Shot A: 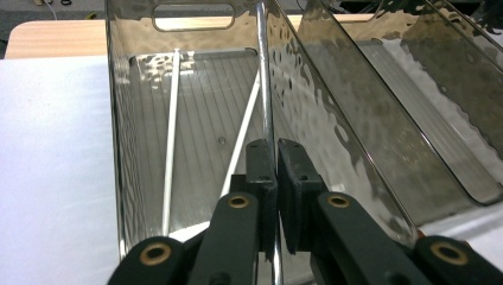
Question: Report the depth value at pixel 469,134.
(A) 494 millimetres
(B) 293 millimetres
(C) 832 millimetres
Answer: B

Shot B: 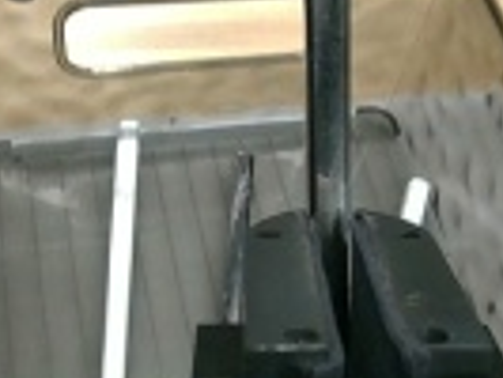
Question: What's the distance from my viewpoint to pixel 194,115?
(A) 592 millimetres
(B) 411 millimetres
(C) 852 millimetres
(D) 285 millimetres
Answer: D

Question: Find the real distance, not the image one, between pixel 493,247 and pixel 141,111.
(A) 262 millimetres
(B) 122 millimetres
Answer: B

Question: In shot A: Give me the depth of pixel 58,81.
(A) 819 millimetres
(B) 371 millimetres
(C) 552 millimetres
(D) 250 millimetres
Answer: D

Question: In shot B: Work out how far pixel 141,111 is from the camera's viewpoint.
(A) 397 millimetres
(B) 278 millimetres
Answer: B

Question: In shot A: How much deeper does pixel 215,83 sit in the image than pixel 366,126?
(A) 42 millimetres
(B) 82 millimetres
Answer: A

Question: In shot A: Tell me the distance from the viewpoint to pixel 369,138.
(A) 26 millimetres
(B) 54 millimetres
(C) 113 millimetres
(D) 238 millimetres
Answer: D

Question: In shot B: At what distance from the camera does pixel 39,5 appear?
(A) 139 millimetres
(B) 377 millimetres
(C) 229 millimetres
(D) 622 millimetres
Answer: C

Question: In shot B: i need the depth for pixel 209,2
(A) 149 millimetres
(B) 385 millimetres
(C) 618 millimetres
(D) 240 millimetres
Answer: D

